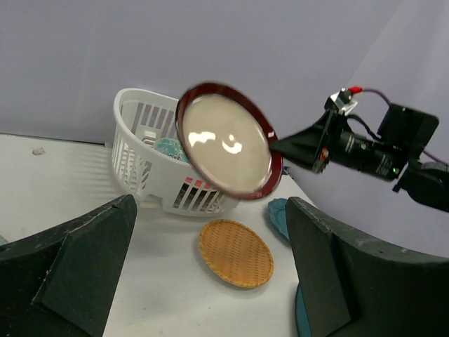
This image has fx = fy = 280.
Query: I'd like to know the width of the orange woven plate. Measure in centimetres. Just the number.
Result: 17.3
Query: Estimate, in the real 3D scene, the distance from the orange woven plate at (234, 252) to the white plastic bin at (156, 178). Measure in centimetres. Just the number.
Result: 23.4
